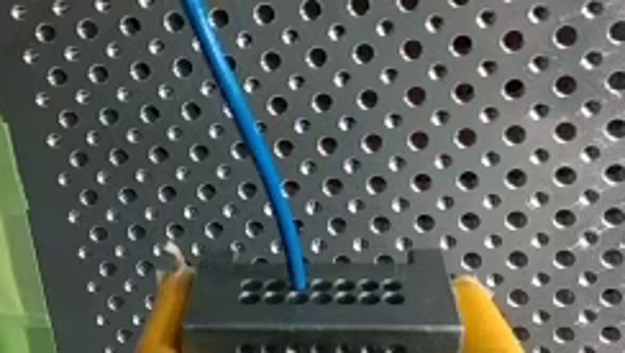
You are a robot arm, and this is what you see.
the depth at the surface at (x=398, y=159) in centimetres? Answer: 34.3 cm
How far is the perforated table at (x=595, y=54) from me, looking through this camera in centimetres? Answer: 31.1 cm
how far away is the perforated table at (x=595, y=54) from the surface at (x=398, y=159)
Use centimetres. Answer: 9.1 cm
Range to the surface at (x=551, y=305) in centimetres? Answer: 35.5 cm
Find the depth of the surface at (x=208, y=221). Use centimetres. Answer: 36.7 cm
Along the viewing direction, how far away is the surface at (x=569, y=159) in centimetres? Answer: 32.6 cm
What's the distance to the surface at (x=303, y=154) from the camera position in centimetres? Answer: 34.5 cm
